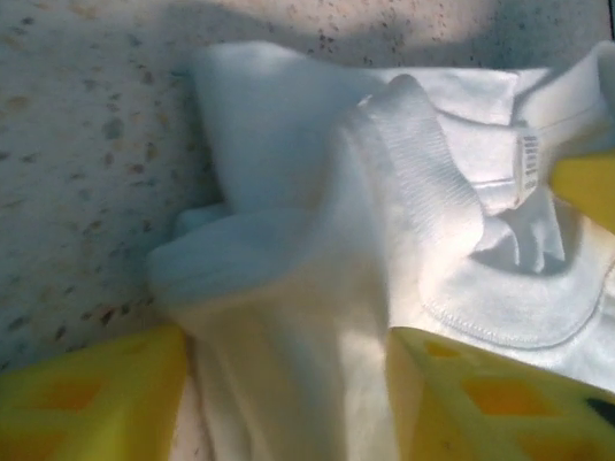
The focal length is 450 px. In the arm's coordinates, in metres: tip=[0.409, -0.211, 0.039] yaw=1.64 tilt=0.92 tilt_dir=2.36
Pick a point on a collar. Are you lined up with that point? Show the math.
Collar: at (416, 175)
Going straight down, the gripper lands at: (278, 348)
Gap right in the picture ≈ 0.044 m
Gap up in the picture ≈ 0.039 m
Picture right, in the arm's axes = (cos(yaw), sin(yaw)) = (cos(1.64), sin(1.64)) = (-0.069, 0.998)
Picture up, in the arm's axes = (-sin(yaw), cos(yaw)) = (-0.998, -0.069)
Move = gap right × picture right + gap up × picture up = 0.044 × (-0.069, 0.998) + 0.039 × (-0.998, -0.069) = (-0.042, 0.041) m
Goal = tip + move = (0.409, -0.211) + (-0.042, 0.041) = (0.367, -0.170) m
Distance to move = √((-0.042)² + 0.041²) = 0.059 m
Lined up (within 0.02 m)? 0.059 ≥ 0.02, so no
